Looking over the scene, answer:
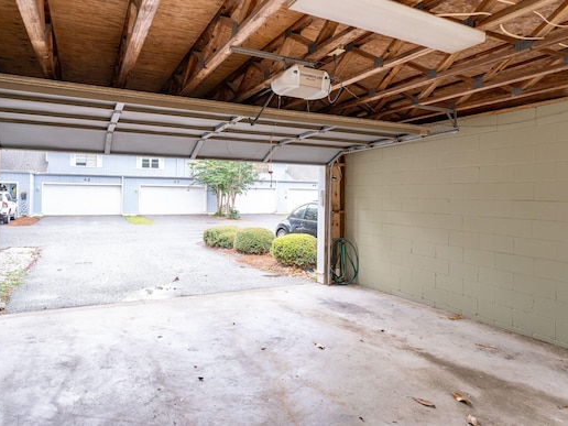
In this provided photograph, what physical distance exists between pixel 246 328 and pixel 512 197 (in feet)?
11.6

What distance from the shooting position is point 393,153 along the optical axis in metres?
6.04

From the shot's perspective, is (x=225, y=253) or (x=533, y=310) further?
(x=225, y=253)

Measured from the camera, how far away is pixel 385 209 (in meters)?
6.19

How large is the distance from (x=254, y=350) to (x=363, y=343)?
1175 mm

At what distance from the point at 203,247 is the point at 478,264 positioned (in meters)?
7.87

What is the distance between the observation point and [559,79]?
3804 mm

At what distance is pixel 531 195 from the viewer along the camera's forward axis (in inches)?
170

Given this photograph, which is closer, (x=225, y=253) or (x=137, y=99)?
(x=137, y=99)

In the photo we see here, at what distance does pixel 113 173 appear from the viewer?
18227mm

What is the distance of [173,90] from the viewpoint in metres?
4.10

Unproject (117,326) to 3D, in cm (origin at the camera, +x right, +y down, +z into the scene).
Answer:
(-202, 137, 421)

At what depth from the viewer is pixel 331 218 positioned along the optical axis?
22.3 ft

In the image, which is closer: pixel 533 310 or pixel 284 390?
pixel 284 390

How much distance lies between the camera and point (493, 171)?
183 inches

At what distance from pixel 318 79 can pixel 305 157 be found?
11.3 feet

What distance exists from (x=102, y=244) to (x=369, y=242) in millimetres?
7885

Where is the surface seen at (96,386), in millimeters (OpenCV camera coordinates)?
(-1526, 1413, 2823)

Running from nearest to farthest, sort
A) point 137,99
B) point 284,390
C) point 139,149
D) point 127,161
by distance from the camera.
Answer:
point 284,390 → point 137,99 → point 139,149 → point 127,161

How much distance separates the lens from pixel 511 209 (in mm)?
4486

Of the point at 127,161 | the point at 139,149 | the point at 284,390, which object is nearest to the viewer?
the point at 284,390

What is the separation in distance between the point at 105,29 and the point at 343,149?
4526 millimetres

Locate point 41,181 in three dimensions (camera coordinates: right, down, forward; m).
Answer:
(-12.12, -1.59, 17.16)
